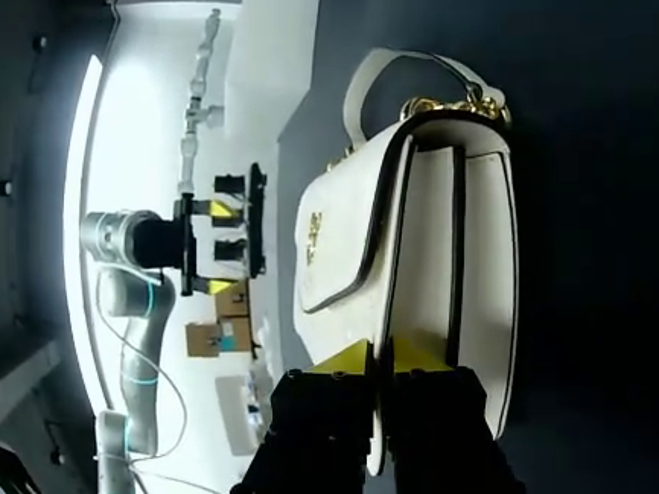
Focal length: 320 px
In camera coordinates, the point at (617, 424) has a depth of 7 cm.
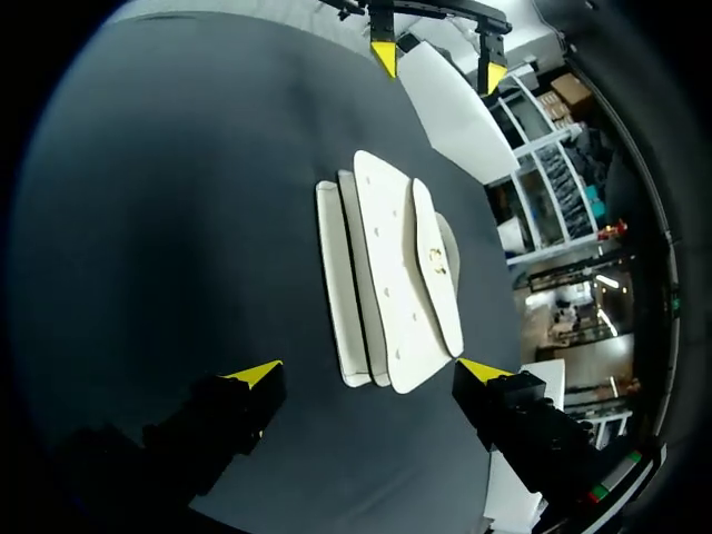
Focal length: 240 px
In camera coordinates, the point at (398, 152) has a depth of 34 cm.
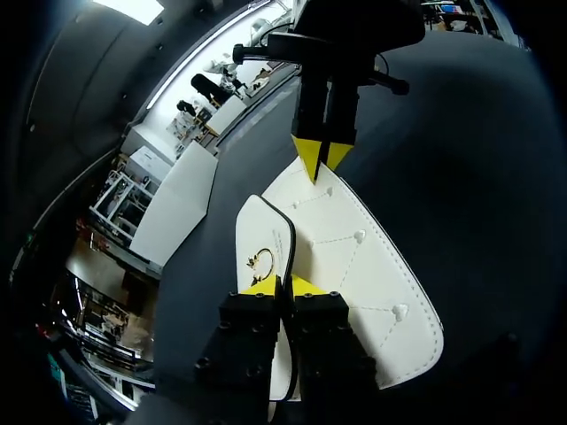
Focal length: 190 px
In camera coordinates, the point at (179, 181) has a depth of 45 cm.
